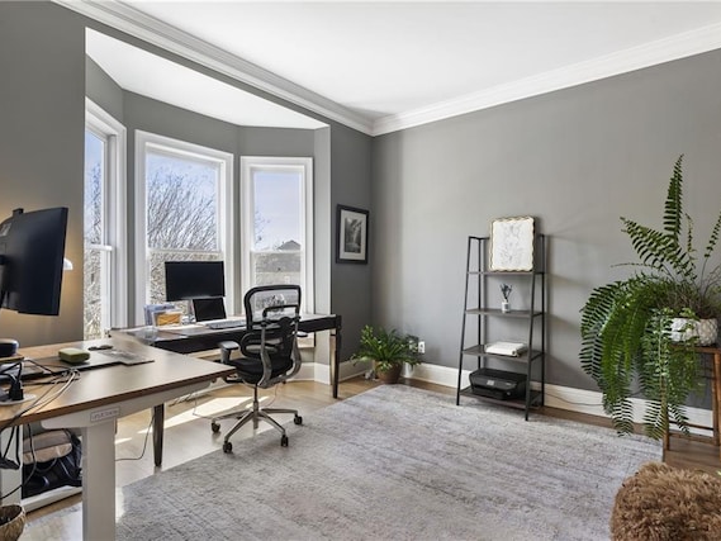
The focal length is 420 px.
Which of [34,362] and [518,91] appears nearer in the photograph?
[34,362]

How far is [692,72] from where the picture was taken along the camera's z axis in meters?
2.86

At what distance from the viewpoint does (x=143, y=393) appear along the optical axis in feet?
4.64

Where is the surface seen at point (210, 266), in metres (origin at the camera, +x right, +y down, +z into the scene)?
(-1.22, -0.03, 3.46)

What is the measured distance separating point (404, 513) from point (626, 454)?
1.52 m

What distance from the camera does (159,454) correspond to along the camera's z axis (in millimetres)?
2399

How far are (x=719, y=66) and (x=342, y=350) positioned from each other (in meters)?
3.67

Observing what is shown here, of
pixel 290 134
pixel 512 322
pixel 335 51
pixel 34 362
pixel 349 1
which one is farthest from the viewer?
pixel 290 134

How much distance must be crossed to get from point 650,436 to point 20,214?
3.19 metres

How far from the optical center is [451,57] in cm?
312

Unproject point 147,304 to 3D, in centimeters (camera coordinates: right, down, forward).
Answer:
(-172, 28, 343)

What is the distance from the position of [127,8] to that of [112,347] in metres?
2.02

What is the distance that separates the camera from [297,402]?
355 cm

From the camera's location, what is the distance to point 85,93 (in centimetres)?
259

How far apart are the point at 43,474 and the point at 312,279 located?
2.60 m

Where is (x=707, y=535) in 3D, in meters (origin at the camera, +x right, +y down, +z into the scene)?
(0.65, 0.50, 0.78)

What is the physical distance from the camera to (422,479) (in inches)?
88.4

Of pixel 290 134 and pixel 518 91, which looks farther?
pixel 290 134

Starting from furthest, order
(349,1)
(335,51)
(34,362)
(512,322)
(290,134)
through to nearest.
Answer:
(290,134)
(512,322)
(335,51)
(349,1)
(34,362)

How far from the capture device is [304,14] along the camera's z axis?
102 inches

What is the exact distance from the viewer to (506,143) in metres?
3.68

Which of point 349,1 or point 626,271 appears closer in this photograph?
point 349,1

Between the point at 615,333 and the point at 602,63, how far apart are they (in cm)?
209
